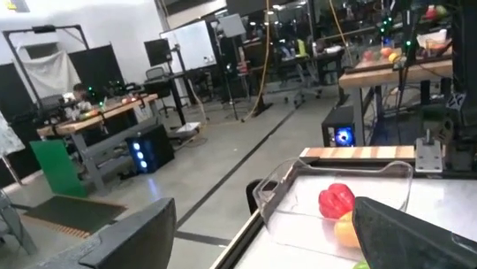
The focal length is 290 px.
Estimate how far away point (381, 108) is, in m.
2.660
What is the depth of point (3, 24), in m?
3.727
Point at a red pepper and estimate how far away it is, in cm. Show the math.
Position in the image: (336, 200)
Edge pixels: (320, 211), (351, 191)
Apparent size = √((351 - 320)² + (211 - 191)²) = 37 px
Real size ≈ 7.0 cm
Depth = focal length · real size / apparent size = 290 · 7.0 / 37 = 54.9 cm
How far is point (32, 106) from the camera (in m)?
3.795
